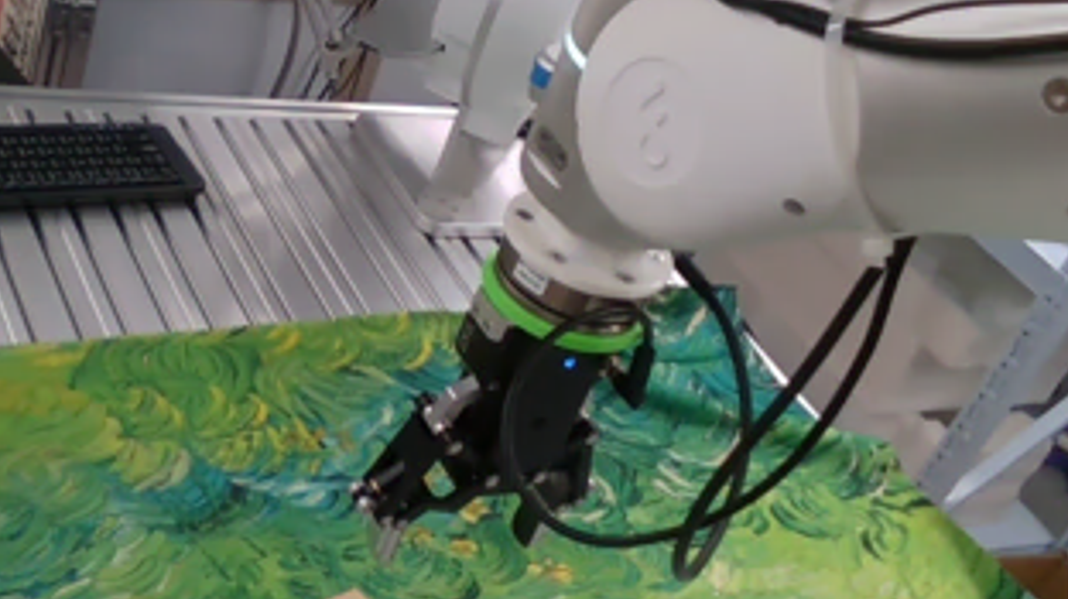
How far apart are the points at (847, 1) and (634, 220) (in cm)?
11.2
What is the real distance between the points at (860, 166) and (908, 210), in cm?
2.1
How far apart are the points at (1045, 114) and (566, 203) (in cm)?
31.2
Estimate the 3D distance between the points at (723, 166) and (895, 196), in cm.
6.0
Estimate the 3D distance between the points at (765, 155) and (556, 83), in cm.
23.4
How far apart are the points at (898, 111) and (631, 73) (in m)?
0.105
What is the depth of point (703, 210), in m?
0.547
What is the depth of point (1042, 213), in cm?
46.7
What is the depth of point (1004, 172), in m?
0.464
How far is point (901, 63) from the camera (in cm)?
48.1
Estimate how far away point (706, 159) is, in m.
0.538
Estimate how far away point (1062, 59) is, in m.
0.441
